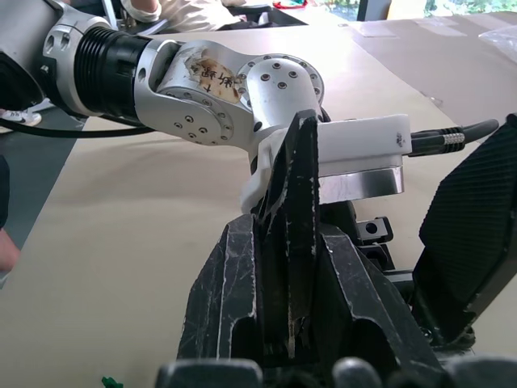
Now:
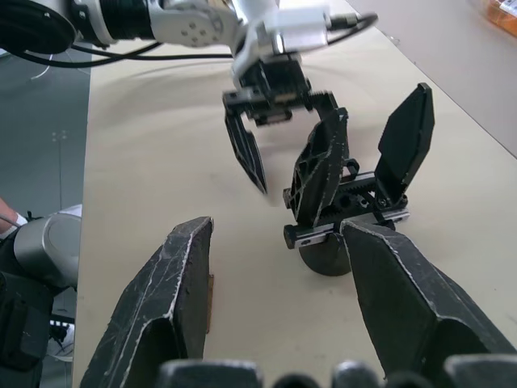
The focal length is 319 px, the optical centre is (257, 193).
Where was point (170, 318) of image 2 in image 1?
on the gripper
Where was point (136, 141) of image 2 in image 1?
[100, 187]
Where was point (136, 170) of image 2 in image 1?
[84, 225]
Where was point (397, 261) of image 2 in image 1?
on the gripper
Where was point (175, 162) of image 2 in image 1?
[138, 218]
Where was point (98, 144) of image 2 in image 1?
[53, 187]
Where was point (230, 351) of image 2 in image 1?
out of view
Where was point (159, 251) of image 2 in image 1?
on the gripper
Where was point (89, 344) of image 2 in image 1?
out of view
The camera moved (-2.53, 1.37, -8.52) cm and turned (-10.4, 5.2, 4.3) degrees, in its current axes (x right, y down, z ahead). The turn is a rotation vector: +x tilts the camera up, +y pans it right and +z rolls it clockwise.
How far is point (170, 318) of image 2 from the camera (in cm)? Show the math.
Match in image 1: it moves with the camera, so can't triangulate
Depth by eye ≈ 5.9 cm
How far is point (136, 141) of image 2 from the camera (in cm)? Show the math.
Match in image 1: (100, 187)
Lens distortion: small
Corrected for the turn = (100, 187) rotated by (10.4, -5.2, -4.3) degrees = (57, 140)
Shift in x = 57 − 136 = -79 px
Pixels from centre = 57 − 257 = -200 px
Depth = (focal length × move right − pixels from centre × move ahead) ÷ shift = (319 × (-2.53) − (-200) × (-8.52)) ÷ (-79) = (-807.07 − 1704) ÷ (-79) = -2511.07 ÷ (-79) = 31.8 cm
